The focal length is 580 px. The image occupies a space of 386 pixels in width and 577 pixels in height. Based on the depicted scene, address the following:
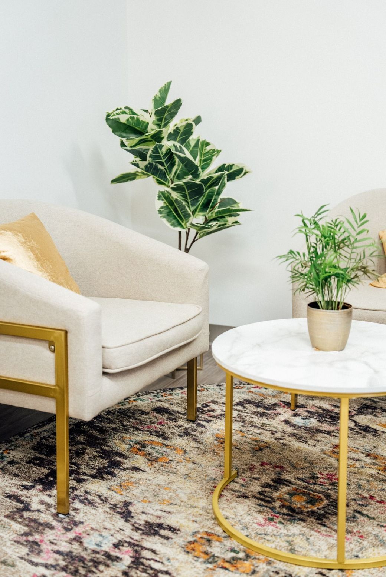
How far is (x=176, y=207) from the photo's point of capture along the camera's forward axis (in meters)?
2.84

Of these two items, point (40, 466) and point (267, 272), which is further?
point (267, 272)

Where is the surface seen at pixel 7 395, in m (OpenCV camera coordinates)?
(-0.56, 0.33, 1.77)

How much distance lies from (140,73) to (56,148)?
1045mm

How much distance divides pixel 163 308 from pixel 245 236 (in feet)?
5.40

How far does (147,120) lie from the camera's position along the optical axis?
2.90 meters

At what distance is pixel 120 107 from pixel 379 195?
4.51 ft

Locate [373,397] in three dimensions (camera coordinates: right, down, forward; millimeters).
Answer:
(831, 504, 2684)

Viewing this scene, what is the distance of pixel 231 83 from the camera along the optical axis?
360cm

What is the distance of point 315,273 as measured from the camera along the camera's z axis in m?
1.62

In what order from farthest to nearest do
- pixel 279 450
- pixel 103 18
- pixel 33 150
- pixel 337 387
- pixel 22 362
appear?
pixel 103 18, pixel 33 150, pixel 279 450, pixel 22 362, pixel 337 387

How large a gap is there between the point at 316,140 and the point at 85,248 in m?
1.70

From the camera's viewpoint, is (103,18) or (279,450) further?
(103,18)

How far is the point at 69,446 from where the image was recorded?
6.66 feet

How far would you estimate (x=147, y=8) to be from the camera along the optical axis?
3742mm

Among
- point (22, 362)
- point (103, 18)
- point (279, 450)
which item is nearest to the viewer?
point (22, 362)

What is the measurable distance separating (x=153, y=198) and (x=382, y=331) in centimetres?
235

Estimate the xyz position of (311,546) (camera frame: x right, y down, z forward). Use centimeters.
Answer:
(31, 67, 150)

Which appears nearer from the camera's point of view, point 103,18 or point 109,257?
point 109,257

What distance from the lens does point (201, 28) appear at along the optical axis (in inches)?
143

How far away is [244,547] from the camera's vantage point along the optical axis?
59.5 inches

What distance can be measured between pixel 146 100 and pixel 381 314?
7.39ft

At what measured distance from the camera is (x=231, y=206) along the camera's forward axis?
9.59 ft
